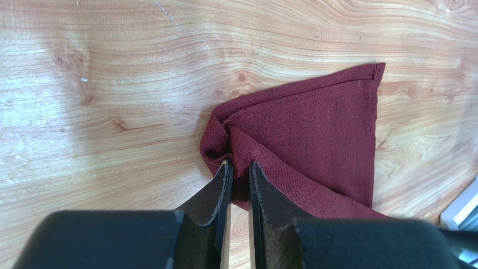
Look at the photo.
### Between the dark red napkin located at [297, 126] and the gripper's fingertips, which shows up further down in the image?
the gripper's fingertips

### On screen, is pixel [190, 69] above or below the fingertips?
above

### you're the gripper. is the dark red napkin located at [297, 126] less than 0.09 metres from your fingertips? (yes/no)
yes

